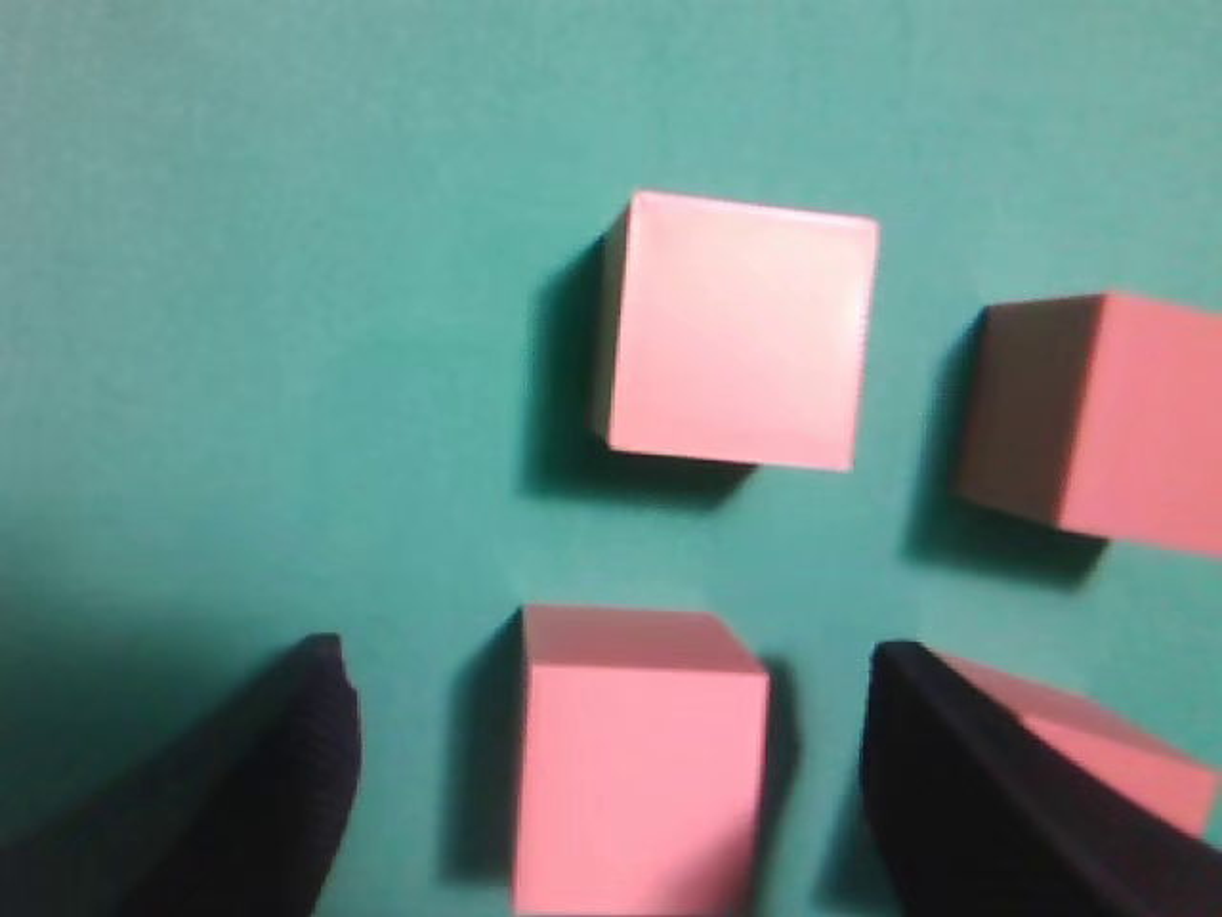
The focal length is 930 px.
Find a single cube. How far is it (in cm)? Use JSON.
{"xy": [642, 755], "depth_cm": 11.4}
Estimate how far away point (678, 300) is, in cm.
10.9
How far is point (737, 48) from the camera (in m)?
0.14
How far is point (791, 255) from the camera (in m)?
0.11
